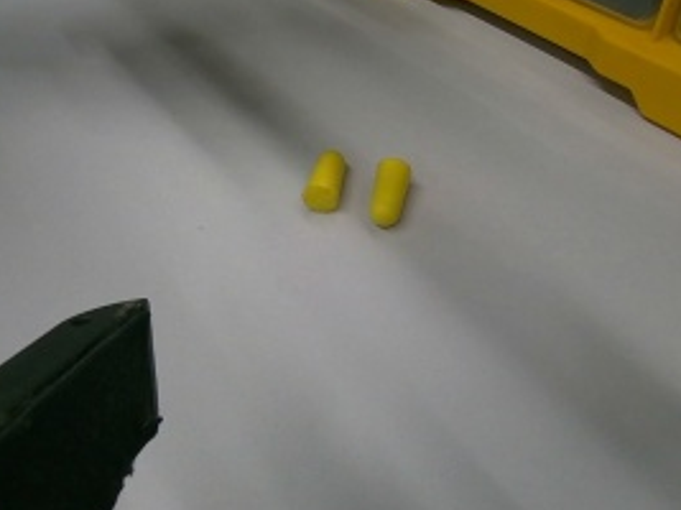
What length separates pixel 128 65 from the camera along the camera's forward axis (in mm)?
281

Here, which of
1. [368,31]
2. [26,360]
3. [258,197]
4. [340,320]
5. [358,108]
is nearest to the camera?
[26,360]

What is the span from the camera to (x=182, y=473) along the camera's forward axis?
0.487 ft

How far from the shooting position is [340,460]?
5.72 inches

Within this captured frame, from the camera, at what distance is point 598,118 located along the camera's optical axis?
21.7 cm

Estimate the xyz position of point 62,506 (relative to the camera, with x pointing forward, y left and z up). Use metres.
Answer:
(0.066, 0.033, -0.030)

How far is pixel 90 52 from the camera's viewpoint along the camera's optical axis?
292mm

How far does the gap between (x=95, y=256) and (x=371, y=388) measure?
4.43 inches

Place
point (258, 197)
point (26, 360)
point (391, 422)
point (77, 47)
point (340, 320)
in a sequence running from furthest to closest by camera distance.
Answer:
point (77, 47)
point (258, 197)
point (340, 320)
point (391, 422)
point (26, 360)

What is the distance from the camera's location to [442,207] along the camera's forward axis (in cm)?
19.7

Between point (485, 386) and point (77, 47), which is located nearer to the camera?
point (485, 386)

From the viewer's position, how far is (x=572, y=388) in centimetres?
14.9

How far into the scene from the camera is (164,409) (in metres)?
0.160

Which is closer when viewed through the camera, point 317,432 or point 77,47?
point 317,432

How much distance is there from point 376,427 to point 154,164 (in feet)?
0.474

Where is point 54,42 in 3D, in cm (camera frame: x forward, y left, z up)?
(30.4, 15.1, 11.3)

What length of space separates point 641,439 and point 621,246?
66mm

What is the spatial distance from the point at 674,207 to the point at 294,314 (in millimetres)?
134

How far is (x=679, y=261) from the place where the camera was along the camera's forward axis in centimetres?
17.1

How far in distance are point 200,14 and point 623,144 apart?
0.225m

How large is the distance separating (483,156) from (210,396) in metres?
0.131

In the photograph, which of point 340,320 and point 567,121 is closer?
point 340,320

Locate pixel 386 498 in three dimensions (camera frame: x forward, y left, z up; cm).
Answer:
(13.8, -1.2, -6.2)
